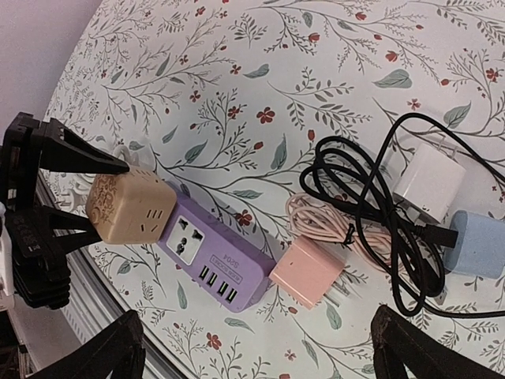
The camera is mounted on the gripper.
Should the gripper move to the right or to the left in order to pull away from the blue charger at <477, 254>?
Left.
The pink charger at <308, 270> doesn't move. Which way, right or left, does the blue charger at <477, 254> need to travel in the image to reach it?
Left.
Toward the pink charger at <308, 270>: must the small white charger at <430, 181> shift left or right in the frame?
Left.
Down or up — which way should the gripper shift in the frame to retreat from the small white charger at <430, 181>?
Down.
